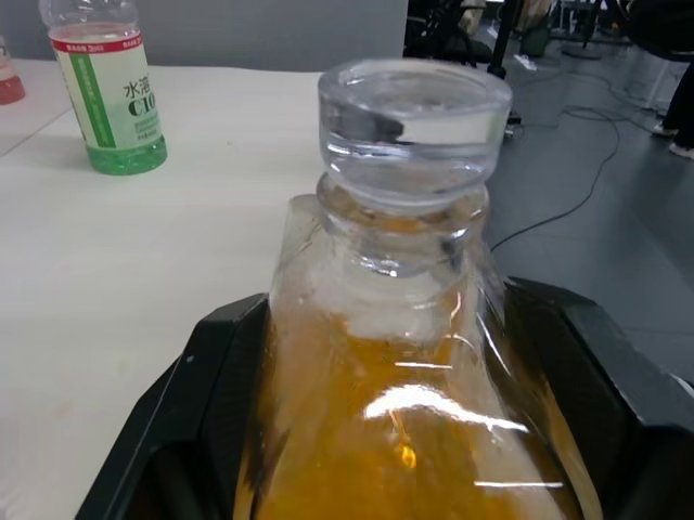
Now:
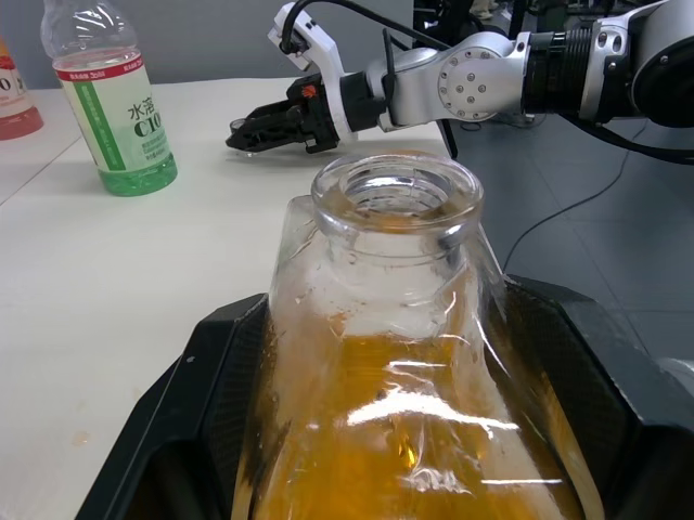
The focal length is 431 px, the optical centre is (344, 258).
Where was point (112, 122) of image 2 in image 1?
[106, 98]
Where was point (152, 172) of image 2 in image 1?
[141, 153]
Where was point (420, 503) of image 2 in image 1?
moved
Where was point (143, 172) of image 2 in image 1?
[133, 152]
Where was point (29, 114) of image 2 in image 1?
[11, 83]
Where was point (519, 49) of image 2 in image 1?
moved
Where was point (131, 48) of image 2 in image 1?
[131, 25]
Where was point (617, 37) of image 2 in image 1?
moved
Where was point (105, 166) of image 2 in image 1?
[94, 142]
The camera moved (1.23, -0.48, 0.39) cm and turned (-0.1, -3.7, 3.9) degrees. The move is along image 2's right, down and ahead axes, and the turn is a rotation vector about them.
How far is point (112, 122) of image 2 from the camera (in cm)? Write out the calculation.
Same point in image 1: (106, 98)
Lens distortion: small
Without the rotation = (106, 98) rotated by (0.1, 3.7, -3.9) degrees = (131, 118)
Parallax in x = 131 − 112 = 19 px
Pixels from centre = 131 − 344 = -213 px
Depth = (focal length × move right − pixels from centre × move ahead) / parallax = (431 × 1.23 − (-213) × 0.39) / 19 = (530.13 − (-83.07)) / 19 = 613.2 / 19 = 32.3 cm
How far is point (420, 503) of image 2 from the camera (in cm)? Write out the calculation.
Same point in image 1: it moved, so can't triangulate
Estimated depth ≈ 6.5 cm
